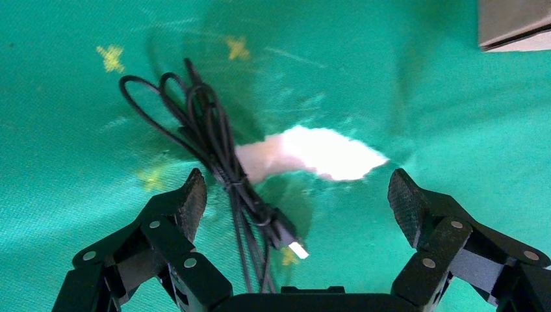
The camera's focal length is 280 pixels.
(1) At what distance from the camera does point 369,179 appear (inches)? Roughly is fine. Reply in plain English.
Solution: In camera coordinates, point 369,179 has a depth of 7 inches.
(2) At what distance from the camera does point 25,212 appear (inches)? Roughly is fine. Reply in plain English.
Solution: In camera coordinates, point 25,212 has a depth of 6 inches.
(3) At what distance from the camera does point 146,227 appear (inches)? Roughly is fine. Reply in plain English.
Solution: In camera coordinates, point 146,227 has a depth of 4 inches.
